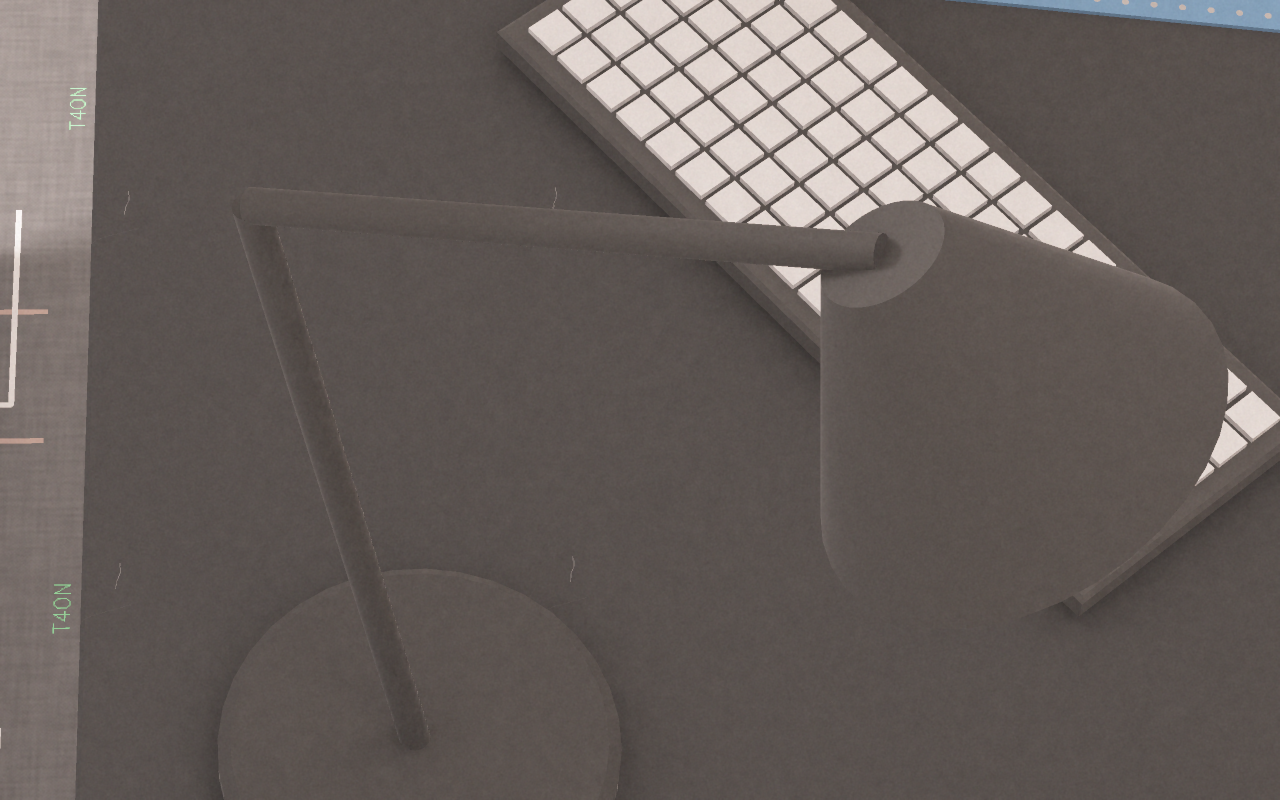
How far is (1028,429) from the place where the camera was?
3.680 ft

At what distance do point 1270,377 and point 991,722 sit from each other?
20.4 centimetres

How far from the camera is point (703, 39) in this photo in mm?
1675

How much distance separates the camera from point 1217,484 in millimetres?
1572

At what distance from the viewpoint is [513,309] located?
5.303 feet

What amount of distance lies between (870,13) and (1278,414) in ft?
0.86

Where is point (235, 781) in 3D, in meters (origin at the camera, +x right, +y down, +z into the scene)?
(-0.152, 0.143, 1.476)

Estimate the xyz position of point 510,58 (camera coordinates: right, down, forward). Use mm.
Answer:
(-55, -145, 1677)

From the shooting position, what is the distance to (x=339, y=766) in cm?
148.1

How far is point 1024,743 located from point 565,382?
24.0 centimetres

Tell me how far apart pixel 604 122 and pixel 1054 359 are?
1.810 feet

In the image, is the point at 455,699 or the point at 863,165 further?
the point at 863,165

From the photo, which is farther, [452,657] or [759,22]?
[759,22]

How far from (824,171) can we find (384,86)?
19.2 cm

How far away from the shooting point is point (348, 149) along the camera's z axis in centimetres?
165.4

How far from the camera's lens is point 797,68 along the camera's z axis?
1.67 metres

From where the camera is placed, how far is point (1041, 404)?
1.12 m

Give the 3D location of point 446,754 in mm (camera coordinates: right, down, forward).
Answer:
(-73, 134, 1487)

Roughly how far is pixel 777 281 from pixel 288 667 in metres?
0.27

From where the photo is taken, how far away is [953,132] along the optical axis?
65.07 inches
